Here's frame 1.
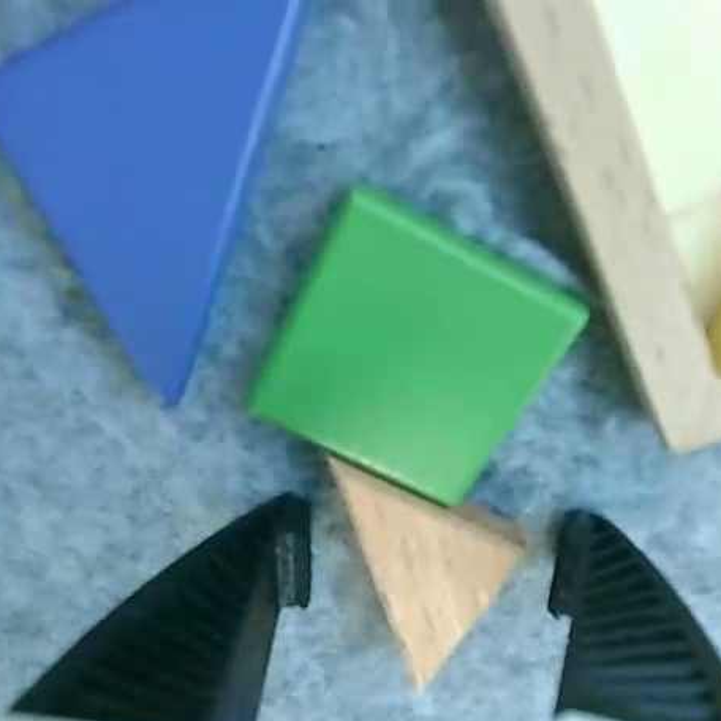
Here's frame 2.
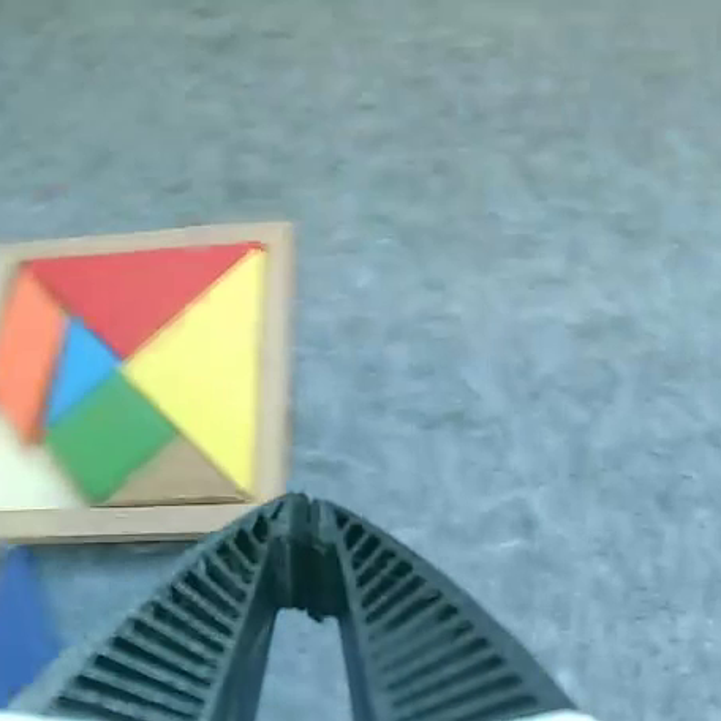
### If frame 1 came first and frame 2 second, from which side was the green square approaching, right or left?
right

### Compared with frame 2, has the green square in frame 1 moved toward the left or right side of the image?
right

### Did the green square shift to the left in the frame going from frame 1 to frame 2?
yes

